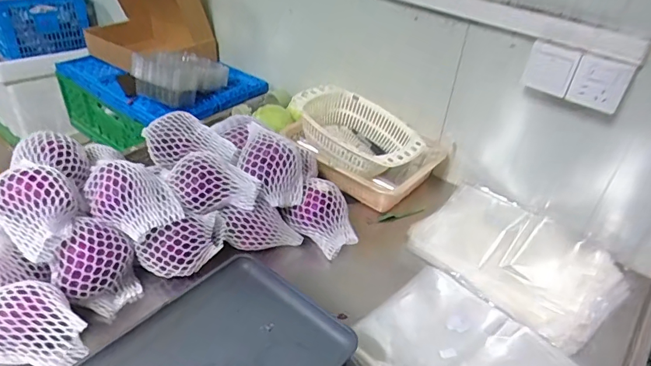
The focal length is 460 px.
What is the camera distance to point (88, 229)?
30.03 inches

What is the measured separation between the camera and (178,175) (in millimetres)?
829

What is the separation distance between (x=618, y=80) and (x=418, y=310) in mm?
515

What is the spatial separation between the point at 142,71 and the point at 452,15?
0.817 m

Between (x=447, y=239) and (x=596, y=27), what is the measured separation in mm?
468

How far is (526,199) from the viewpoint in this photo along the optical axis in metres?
0.981

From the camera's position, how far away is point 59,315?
659 mm

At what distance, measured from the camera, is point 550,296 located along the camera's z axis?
827mm

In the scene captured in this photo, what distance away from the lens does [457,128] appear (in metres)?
1.053

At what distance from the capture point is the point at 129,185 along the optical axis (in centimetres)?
78.6

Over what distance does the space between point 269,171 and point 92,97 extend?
852mm

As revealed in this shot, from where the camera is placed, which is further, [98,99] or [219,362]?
[98,99]

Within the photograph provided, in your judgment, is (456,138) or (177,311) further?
(456,138)

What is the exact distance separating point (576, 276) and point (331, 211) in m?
0.480

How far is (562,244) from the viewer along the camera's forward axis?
94.8cm

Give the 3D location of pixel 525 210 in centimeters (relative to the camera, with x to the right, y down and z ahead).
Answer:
(43.8, 6.1, 100.2)

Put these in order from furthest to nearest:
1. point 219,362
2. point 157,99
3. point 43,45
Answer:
point 43,45
point 157,99
point 219,362

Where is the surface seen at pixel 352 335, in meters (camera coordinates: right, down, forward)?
(0.036, 0.205, 0.615)

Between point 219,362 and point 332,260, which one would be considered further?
point 332,260

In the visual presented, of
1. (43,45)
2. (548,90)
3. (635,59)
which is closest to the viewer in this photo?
(635,59)

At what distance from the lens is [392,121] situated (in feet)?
3.610

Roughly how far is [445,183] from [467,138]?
11.9 centimetres

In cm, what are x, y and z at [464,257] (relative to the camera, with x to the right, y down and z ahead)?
(27.7, 14.9, 91.4)
